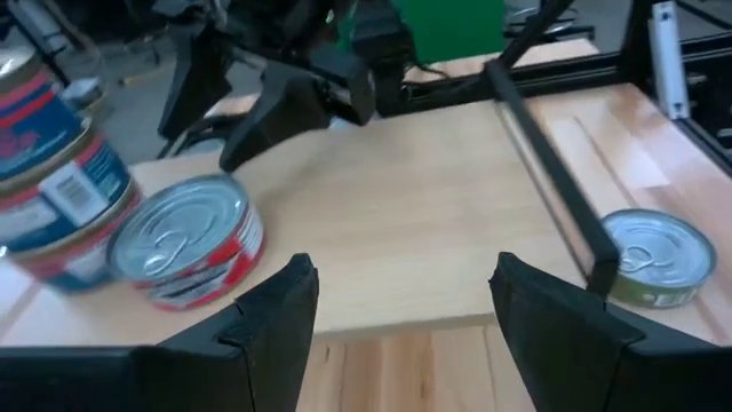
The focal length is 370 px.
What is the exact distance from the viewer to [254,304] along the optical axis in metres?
0.073

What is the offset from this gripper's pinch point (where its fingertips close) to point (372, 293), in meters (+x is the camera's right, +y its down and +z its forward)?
(-0.009, 0.025, 0.088)

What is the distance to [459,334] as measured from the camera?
1.069ft

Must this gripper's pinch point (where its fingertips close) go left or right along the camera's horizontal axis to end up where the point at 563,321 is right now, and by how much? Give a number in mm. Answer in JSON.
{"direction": "right", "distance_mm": 28}

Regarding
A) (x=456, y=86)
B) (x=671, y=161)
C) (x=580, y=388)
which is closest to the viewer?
(x=580, y=388)

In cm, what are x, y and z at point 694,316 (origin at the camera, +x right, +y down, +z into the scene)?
(26.0, 8.5, 29.2)

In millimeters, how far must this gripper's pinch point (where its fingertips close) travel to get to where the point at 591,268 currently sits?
106

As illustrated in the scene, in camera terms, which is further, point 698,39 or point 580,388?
point 698,39

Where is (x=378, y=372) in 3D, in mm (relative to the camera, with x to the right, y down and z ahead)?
(7, 139, 315)

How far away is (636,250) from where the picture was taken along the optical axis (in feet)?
1.031

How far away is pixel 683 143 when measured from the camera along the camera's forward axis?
1.451 ft

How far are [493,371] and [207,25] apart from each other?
1.105 feet

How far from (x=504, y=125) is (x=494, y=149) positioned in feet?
0.109

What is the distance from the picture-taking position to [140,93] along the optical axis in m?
3.154

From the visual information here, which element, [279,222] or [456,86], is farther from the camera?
[456,86]

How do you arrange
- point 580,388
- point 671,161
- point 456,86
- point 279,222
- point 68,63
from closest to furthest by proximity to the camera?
point 580,388 < point 279,222 < point 671,161 < point 456,86 < point 68,63

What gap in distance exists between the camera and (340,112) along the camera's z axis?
26.6cm

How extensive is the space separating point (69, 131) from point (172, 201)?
0.208 ft

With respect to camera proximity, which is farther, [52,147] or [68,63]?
[68,63]

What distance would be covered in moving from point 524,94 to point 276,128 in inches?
18.46

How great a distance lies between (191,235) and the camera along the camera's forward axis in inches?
8.19

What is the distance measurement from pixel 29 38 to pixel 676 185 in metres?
4.547

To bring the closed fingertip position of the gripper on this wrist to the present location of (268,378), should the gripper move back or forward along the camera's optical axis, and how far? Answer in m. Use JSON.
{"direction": "back", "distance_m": 0.041}

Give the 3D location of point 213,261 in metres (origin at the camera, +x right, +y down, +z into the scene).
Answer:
(-0.083, 0.028, 0.197)

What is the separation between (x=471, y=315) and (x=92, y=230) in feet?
0.715

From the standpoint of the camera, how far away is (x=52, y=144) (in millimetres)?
190

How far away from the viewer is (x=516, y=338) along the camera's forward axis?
3.56 inches
